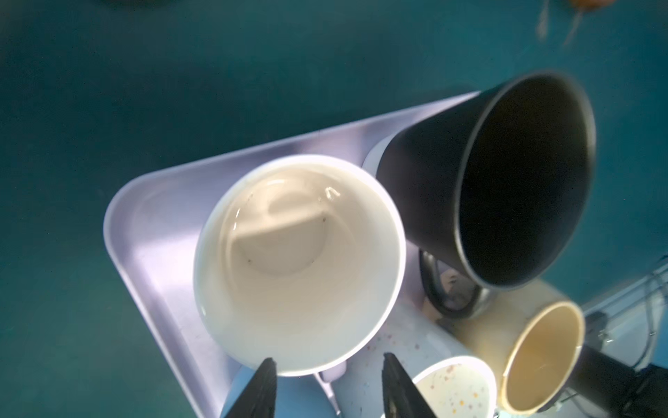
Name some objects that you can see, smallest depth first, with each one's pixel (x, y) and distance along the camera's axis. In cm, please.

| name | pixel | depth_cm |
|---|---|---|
| lavender plastic tray | [152, 225] | 14.4 |
| black mug | [492, 186] | 15.1 |
| speckled white cup | [454, 383] | 16.4 |

